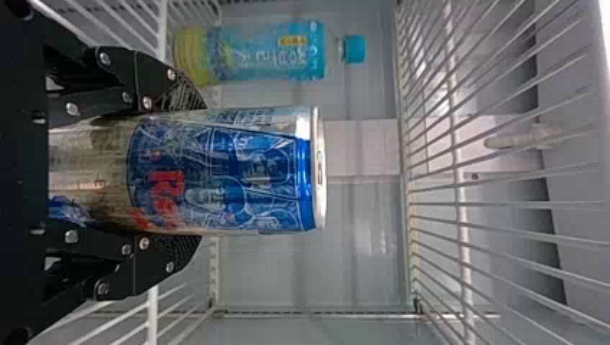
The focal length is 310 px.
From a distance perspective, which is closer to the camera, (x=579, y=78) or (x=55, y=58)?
(x=55, y=58)

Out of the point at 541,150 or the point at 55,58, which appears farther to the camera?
the point at 541,150

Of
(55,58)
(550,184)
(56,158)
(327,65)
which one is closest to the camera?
(55,58)

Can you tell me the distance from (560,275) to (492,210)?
327mm

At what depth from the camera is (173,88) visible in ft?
0.509

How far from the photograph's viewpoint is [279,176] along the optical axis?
0.111 m

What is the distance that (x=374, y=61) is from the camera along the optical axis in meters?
0.490

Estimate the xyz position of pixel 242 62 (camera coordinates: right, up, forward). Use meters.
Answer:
(-0.071, 0.115, 0.330)

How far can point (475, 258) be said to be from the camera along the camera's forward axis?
17.76 inches

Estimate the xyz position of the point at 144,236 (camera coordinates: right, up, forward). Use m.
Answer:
(-0.068, -0.027, 0.128)

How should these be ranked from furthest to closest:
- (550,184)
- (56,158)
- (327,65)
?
(550,184) → (327,65) → (56,158)

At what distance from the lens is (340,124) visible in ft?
1.525

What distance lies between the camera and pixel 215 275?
1.444 ft

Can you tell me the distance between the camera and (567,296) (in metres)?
0.406

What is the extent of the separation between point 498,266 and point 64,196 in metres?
0.504

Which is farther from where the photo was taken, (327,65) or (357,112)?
(357,112)

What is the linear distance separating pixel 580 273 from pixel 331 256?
1.025 feet

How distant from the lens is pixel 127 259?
0.118m

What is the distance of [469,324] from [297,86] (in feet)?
1.259

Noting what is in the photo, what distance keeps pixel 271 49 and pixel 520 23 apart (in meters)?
0.391

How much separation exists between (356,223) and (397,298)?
12.1cm

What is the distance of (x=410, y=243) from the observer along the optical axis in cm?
42.9

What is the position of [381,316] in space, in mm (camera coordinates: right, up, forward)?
(93, -189, 401)
